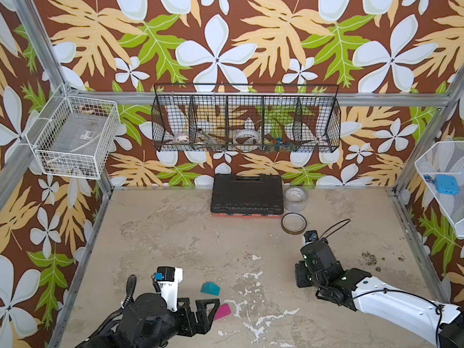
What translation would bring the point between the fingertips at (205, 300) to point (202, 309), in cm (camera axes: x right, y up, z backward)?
0.6, 0.8, 9.8
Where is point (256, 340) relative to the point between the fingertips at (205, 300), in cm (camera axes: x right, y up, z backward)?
13.0, -15.2, -14.3
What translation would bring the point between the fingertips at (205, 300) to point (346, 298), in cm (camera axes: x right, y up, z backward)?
30.1, 2.7, 8.8
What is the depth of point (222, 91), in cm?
94.9
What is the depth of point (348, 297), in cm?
62.1
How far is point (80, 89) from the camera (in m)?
0.942
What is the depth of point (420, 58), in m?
0.874
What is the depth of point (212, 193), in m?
1.157
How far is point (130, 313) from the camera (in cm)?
50.1
